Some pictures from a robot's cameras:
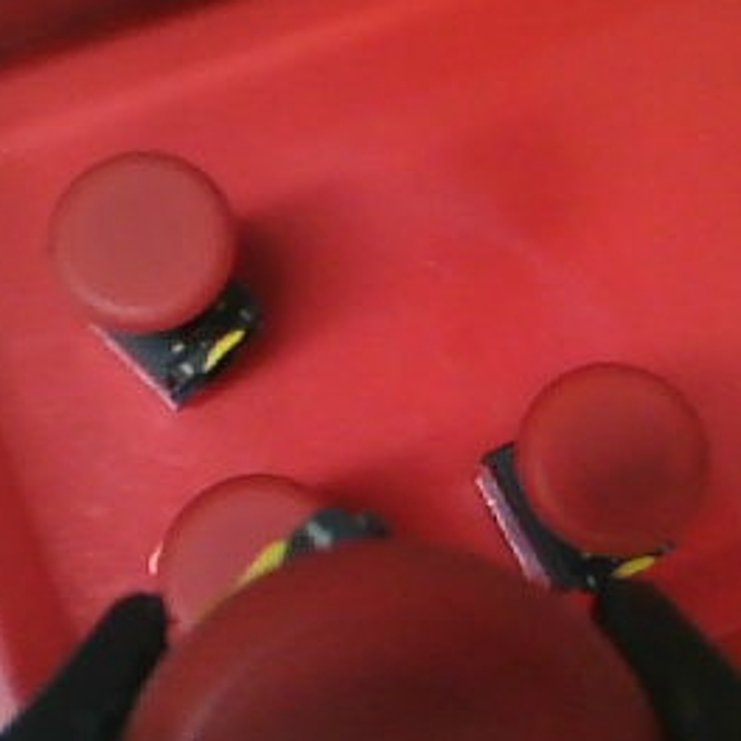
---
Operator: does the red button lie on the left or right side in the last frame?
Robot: left
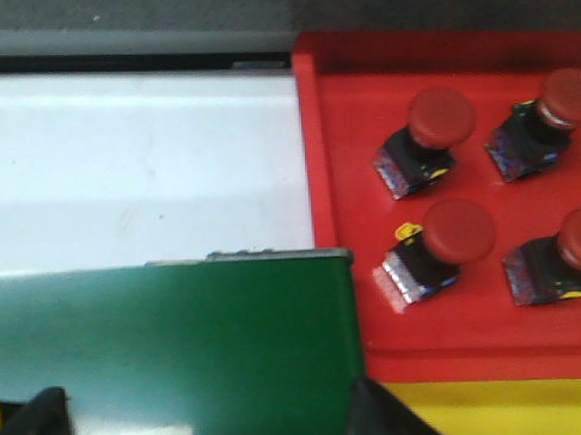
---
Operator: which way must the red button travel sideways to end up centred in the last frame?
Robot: left
